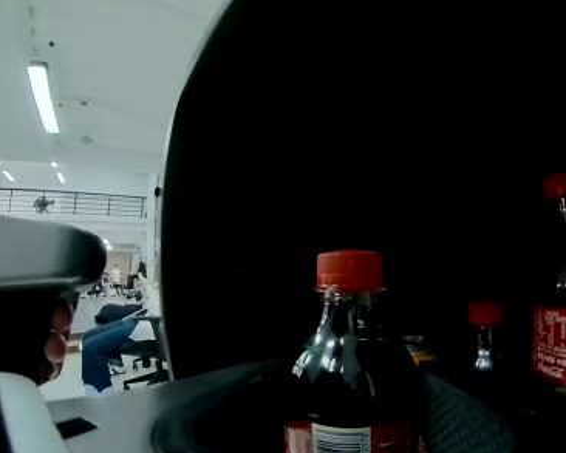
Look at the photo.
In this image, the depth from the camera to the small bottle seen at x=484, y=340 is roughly 12.4 cm.
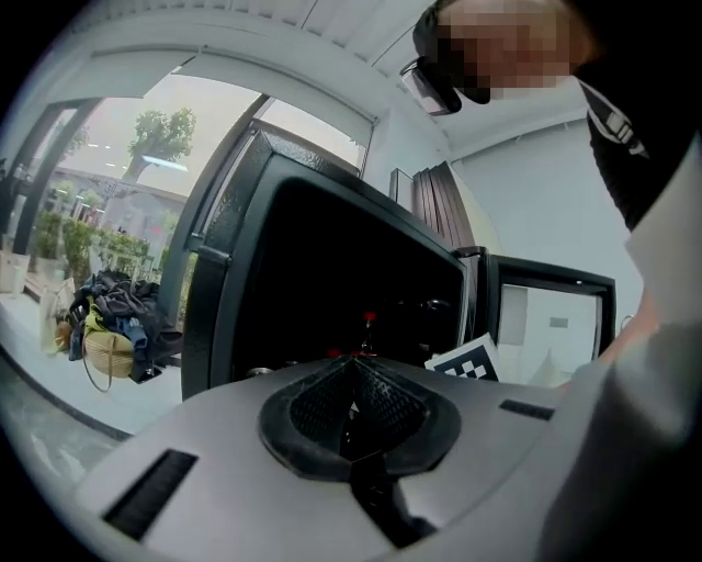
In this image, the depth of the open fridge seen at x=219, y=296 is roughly 9.0 cm.
